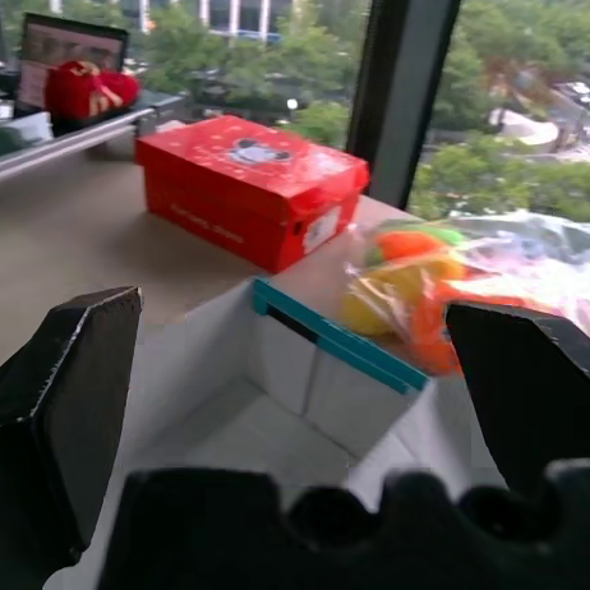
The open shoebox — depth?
338 mm

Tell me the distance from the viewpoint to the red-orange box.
485 mm

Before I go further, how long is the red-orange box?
252 mm

